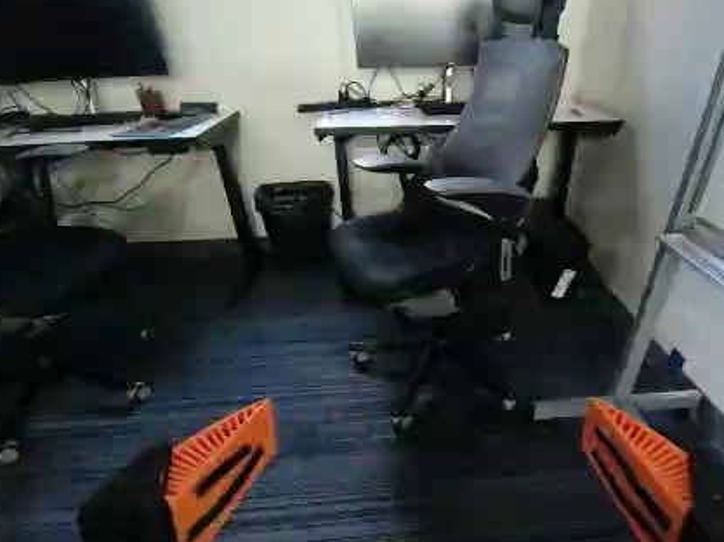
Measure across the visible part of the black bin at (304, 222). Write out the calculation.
Real size ≈ 31.8 cm
Endpoints: (266, 226), (330, 221)
Size in pixels = √((330 - 266)² + (226 - 221)²) = 64 px
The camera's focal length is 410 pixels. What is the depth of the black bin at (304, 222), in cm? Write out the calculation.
Depth = focal length × real size / size in pixels = 410 × 31.8 / 64 = 203.7 cm
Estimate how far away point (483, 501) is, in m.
1.113
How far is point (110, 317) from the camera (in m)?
1.841
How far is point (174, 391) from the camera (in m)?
1.468
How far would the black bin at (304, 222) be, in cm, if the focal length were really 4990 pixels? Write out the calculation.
Depth = focal length × real size / size in pixels = 4990 × 31.8 / 64 = 2479.4 cm
